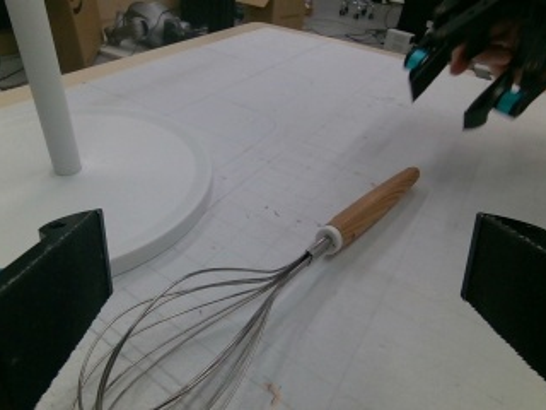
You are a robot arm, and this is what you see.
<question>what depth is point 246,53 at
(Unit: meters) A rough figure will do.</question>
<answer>Approximately 0.55 meters.</answer>
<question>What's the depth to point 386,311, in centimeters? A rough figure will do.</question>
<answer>Approximately 21 centimeters.</answer>
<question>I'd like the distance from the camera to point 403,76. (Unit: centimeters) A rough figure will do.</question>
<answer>Approximately 54 centimeters.</answer>
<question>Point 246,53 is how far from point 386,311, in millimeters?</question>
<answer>Approximately 462 millimeters.</answer>
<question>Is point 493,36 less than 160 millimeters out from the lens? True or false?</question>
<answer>False.</answer>
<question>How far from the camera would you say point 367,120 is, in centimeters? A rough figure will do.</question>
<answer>Approximately 41 centimeters.</answer>
